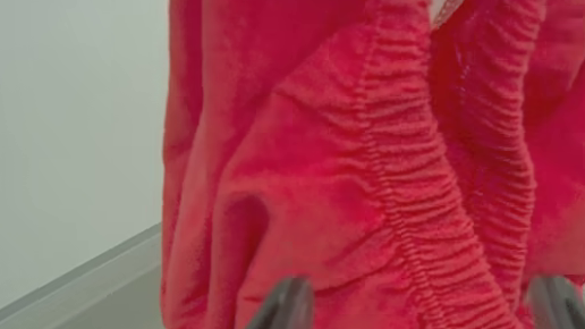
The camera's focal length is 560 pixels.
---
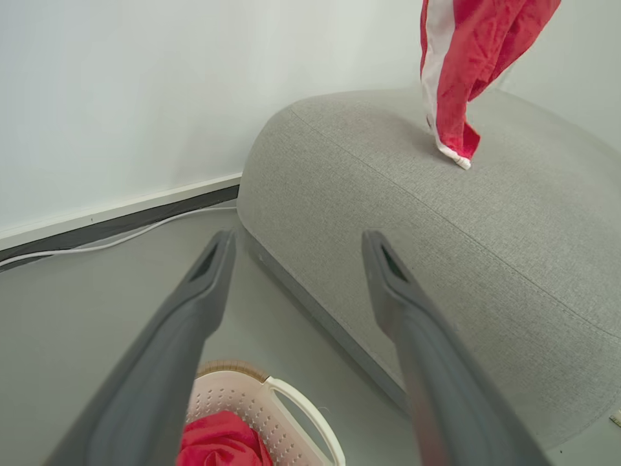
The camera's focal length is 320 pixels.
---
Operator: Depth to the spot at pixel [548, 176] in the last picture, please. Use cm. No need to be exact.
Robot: 42 centimetres
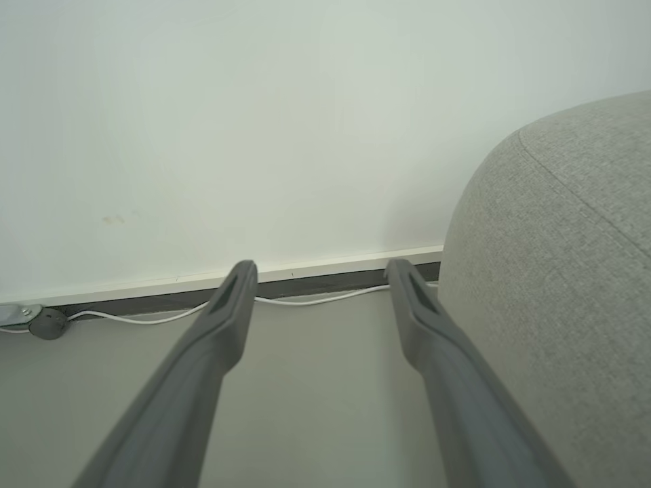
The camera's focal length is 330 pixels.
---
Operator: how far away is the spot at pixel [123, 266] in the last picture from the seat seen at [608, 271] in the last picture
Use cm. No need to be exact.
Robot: 57 centimetres
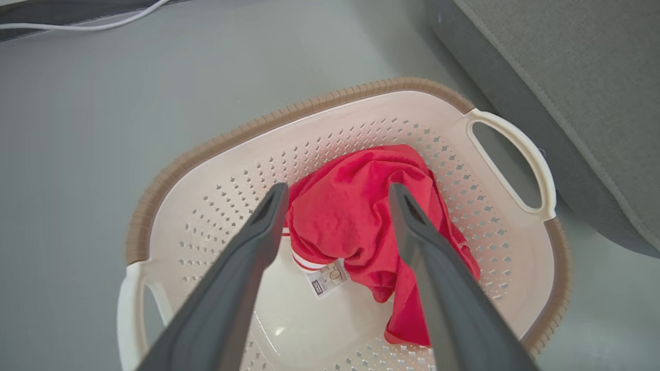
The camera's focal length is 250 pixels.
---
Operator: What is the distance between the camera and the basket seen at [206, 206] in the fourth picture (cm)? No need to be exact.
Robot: 18 centimetres
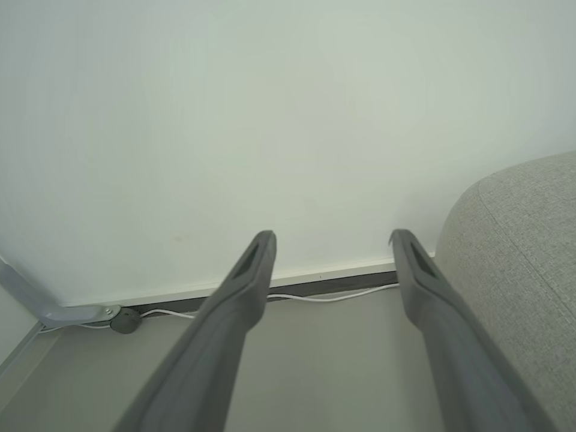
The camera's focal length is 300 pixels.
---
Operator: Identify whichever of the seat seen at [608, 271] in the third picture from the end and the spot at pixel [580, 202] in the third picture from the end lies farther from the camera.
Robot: The spot at pixel [580, 202] in the third picture from the end
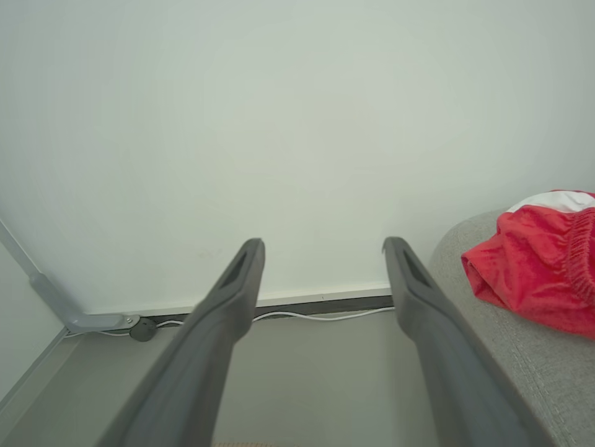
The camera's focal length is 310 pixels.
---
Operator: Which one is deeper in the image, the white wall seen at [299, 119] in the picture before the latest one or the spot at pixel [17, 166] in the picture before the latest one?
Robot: The spot at pixel [17, 166] in the picture before the latest one
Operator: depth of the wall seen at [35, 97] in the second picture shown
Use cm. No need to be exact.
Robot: 32 centimetres
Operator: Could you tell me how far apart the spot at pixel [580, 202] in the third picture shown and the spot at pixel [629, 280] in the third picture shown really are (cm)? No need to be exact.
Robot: 5 centimetres
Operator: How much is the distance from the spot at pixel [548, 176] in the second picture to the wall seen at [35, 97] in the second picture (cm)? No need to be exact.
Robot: 63 centimetres
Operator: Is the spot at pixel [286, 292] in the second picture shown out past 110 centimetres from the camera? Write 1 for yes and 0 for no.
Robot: 0
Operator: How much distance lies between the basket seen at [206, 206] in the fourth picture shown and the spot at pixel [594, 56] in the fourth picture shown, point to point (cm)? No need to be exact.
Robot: 38 centimetres
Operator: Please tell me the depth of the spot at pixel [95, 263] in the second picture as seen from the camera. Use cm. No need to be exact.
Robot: 47 centimetres
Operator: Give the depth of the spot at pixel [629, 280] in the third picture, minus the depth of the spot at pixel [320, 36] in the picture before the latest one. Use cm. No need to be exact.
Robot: -23 centimetres
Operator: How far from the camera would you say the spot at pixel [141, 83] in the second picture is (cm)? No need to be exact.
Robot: 40 centimetres
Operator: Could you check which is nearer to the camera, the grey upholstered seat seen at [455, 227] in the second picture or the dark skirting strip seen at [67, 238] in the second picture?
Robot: The grey upholstered seat
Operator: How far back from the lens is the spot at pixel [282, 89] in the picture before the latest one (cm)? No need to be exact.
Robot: 40 centimetres
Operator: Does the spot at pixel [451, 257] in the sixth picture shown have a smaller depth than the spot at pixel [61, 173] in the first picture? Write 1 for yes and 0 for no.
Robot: 1
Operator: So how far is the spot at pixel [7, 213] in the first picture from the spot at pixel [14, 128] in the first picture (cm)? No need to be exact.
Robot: 8 centimetres
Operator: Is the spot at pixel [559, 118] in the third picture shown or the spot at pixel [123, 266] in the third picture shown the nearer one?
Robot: The spot at pixel [559, 118] in the third picture shown
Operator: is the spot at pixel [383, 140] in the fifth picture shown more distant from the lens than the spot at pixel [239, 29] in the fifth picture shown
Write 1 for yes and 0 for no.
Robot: 1
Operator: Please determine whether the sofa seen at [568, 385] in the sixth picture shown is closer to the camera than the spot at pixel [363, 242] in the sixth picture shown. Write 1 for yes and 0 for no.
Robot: 1
